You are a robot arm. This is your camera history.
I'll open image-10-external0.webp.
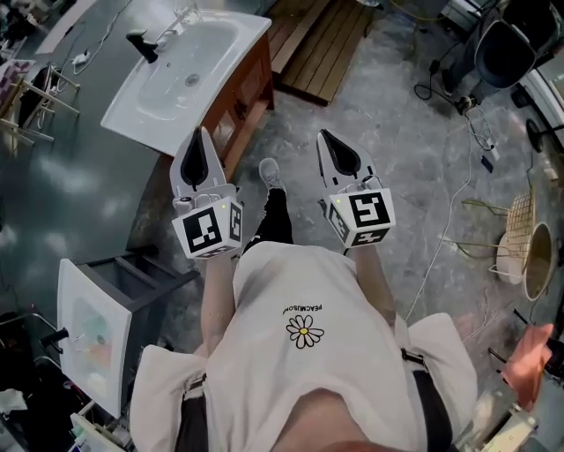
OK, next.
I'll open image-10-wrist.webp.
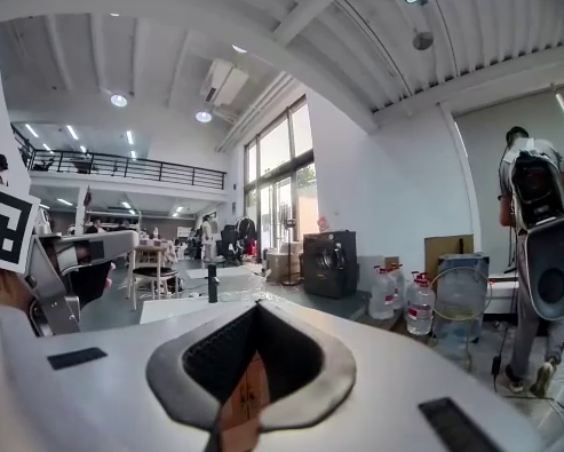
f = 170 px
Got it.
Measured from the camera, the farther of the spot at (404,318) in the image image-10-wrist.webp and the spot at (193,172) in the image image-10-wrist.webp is the spot at (193,172) in the image image-10-wrist.webp.
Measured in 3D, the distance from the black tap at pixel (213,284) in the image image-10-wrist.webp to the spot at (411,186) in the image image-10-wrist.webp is 2.5 m.
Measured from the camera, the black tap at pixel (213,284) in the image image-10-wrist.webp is 0.7 m away.
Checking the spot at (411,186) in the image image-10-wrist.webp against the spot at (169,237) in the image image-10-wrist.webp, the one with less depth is the spot at (411,186) in the image image-10-wrist.webp.
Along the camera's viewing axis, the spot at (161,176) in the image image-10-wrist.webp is 5.3 m out.
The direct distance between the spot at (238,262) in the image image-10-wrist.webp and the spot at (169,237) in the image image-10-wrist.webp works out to 4.3 m.
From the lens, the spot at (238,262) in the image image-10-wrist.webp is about 5.0 m away.
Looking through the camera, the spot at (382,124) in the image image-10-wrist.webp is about 2.2 m away.
